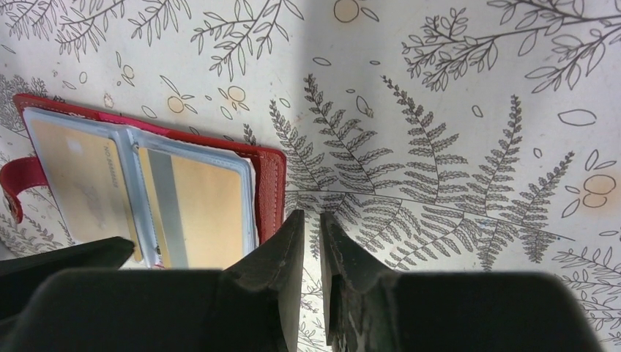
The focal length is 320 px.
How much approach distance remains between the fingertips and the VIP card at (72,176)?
Around 3.4 cm
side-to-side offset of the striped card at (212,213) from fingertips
Left 4.9 cm
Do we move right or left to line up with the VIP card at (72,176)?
Left
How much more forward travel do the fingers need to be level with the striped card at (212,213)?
Around 0.6 cm
